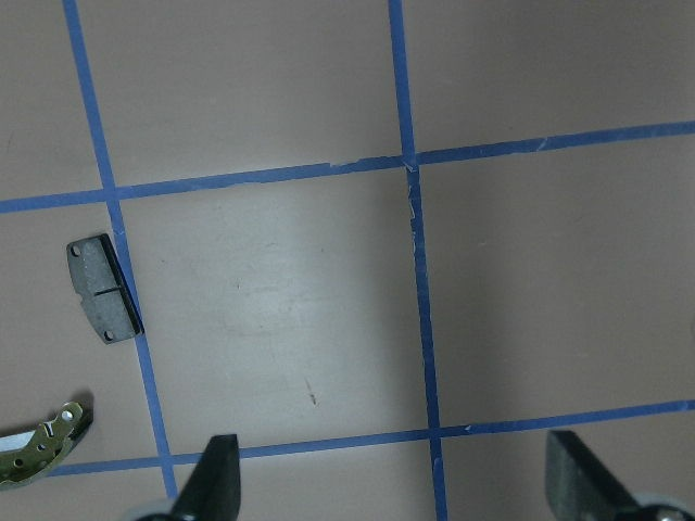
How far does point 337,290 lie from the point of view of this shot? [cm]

41.8 cm.

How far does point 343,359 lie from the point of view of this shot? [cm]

43.1 cm.

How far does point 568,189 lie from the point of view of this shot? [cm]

40.1 cm.

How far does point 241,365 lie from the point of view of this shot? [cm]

43.2 cm.

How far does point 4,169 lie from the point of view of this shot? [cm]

39.8 cm.

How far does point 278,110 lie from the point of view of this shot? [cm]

38.9 cm.

